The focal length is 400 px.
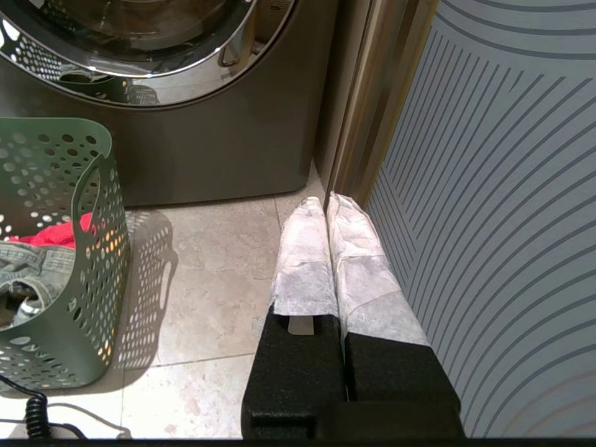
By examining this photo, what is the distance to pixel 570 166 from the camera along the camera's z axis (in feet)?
0.735

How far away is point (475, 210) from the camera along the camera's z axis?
308mm

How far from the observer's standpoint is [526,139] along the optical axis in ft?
0.828

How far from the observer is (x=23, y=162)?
0.705m

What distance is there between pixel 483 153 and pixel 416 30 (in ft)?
0.489

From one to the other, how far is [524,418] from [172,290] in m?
0.684

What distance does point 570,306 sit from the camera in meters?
0.231

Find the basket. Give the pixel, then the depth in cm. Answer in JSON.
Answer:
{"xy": [17, 180], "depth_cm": 72.5}

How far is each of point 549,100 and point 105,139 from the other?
2.088ft

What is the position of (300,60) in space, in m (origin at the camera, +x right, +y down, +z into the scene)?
(0.003, -0.296, 0.726)

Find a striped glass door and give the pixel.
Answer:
(545, 218)

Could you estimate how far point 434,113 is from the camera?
352mm

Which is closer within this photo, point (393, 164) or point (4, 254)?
point (393, 164)

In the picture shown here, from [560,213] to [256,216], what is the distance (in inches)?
30.41

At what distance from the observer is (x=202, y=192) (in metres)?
0.925

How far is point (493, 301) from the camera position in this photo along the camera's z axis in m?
0.296

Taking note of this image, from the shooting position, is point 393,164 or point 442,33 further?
point 393,164

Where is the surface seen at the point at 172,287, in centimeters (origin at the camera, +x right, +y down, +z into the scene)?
(-26.0, 13.0, 82.5)
